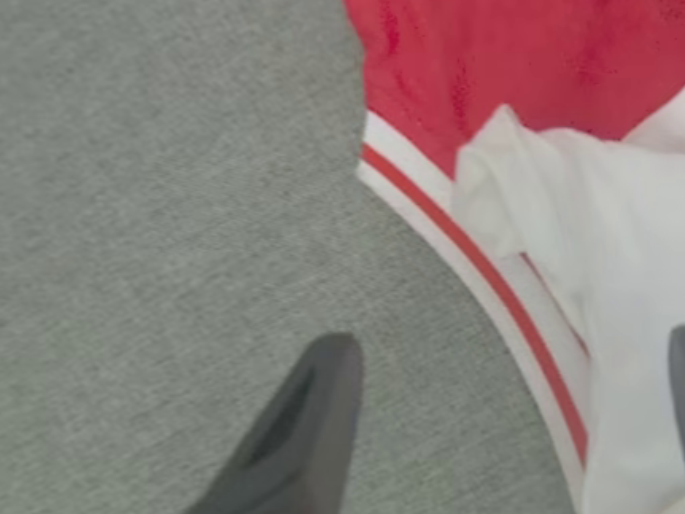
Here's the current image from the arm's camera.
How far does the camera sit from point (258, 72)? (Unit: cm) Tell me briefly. Its depth is about 21.4 centimetres.
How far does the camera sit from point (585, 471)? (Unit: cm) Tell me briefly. Its depth is about 16.9 centimetres.
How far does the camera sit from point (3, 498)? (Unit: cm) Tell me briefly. Its depth is about 21.9 centimetres.
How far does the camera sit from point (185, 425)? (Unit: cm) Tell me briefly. Its depth is about 20.6 centimetres.
